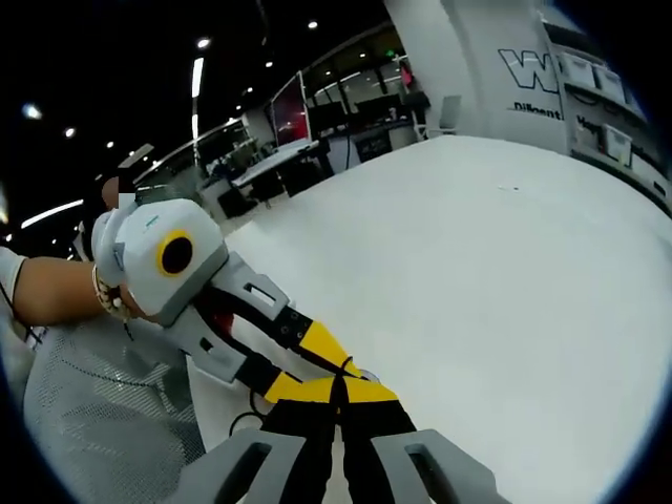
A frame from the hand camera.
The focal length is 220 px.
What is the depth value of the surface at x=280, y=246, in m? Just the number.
0.370
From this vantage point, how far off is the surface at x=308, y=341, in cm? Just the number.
13.8
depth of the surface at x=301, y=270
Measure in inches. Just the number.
11.5
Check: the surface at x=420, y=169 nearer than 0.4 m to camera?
No
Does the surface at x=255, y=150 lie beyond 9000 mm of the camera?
No
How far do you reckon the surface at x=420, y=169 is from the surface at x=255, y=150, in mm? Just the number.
4171
